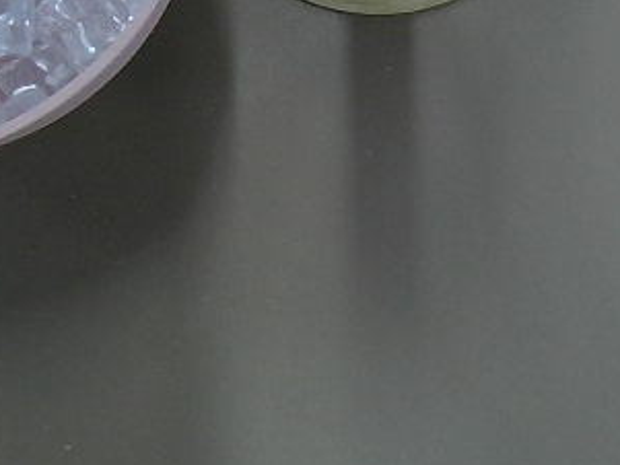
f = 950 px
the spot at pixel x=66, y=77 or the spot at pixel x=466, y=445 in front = The spot at pixel x=66, y=77
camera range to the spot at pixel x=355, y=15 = 37 centimetres
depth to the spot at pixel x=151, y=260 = 37 centimetres
